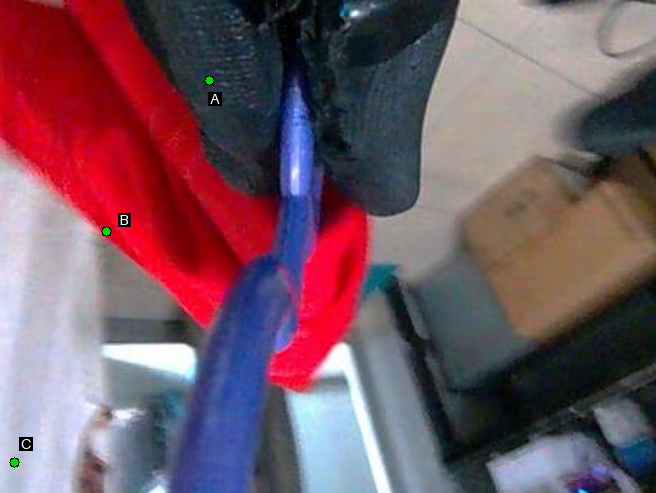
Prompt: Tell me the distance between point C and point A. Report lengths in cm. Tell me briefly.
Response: I get 70 centimeters.

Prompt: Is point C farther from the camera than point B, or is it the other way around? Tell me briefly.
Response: Point C, I'd say.

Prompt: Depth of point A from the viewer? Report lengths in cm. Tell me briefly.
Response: Roughly 6 centimeters from the viewpoint.

